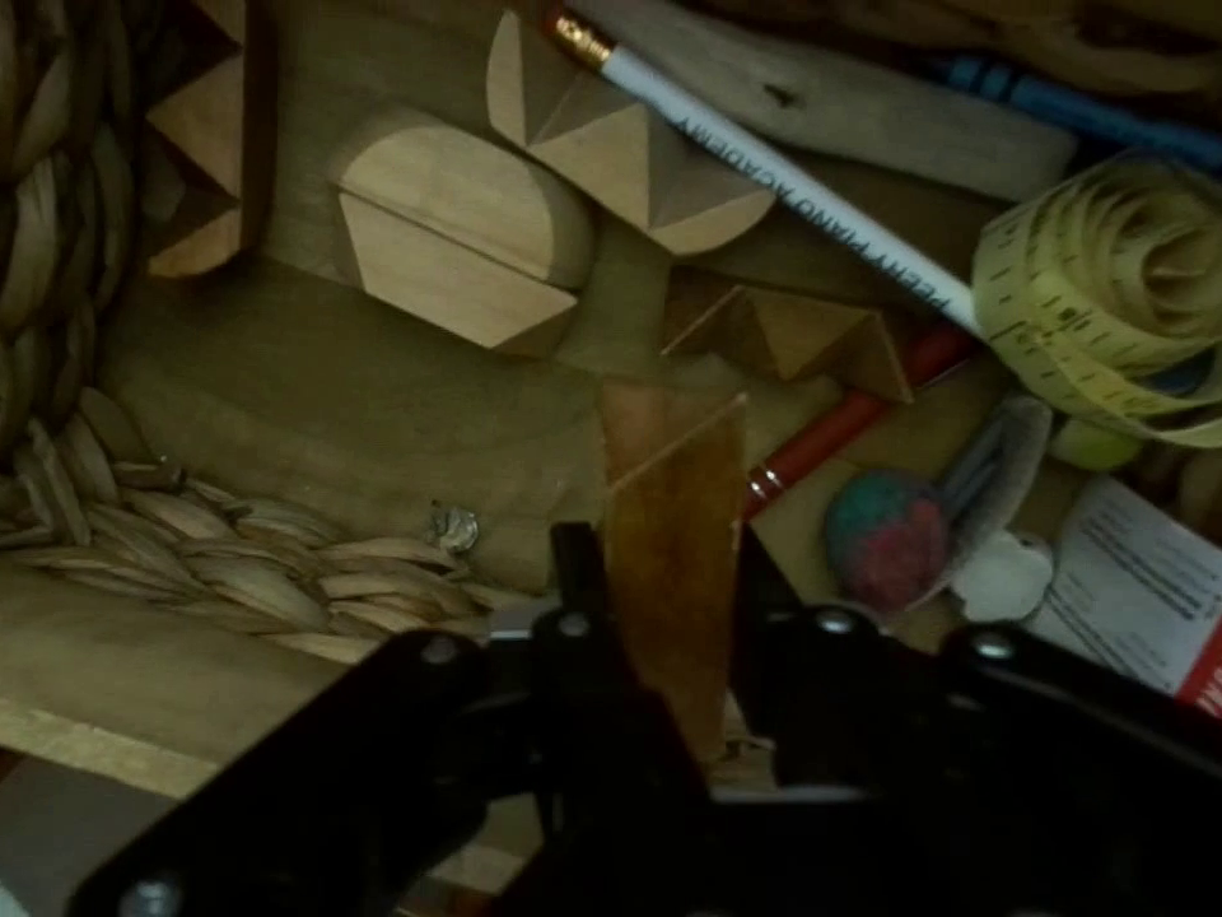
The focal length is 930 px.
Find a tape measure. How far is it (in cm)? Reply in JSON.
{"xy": [1116, 305], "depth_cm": 18.9}
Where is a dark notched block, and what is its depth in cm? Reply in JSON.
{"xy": [798, 334], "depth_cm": 22.7}
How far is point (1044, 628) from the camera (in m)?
0.23
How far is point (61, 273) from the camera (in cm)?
22.5
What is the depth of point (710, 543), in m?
0.15
